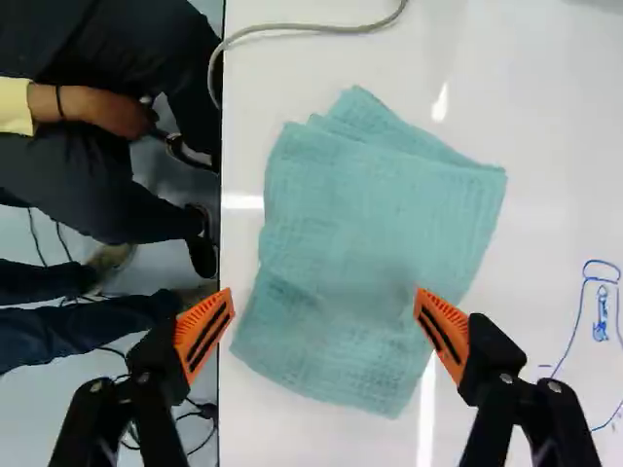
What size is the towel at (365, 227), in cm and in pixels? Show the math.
Real size ≈ 24.0 cm
Edge pixels: (286, 387), (416, 127)
Size in pixels = √((416 − 286)² + (387 − 127)²) = 291 px
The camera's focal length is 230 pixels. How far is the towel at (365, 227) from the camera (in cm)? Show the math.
Distance = focal length × real size / size in pixels = 230 × 24.0 / 291 = 19.0 cm
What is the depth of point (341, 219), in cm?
18.7
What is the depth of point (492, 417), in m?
0.088
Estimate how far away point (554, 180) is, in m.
0.208
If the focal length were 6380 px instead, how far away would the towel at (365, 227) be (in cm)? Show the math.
Distance = focal length × real size / size in pixels = 6380 × 24.0 / 291 = 526.2 cm
